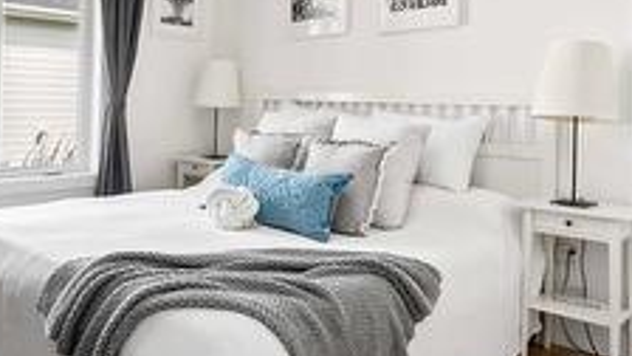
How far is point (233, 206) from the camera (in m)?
2.525
